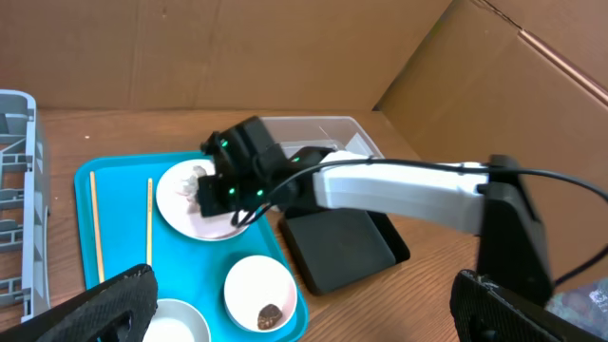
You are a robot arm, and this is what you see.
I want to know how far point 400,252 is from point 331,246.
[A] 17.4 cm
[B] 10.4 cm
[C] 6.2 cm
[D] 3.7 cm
[A] 17.4 cm
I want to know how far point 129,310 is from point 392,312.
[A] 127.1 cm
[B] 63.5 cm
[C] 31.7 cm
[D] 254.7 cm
[B] 63.5 cm
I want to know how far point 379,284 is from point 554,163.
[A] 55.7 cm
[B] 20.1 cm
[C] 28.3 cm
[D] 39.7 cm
[A] 55.7 cm
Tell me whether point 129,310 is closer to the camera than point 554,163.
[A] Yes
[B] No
[A] Yes
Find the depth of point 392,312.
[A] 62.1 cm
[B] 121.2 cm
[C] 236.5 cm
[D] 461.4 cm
[A] 62.1 cm
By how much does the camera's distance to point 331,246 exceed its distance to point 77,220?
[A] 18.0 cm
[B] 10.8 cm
[A] 18.0 cm
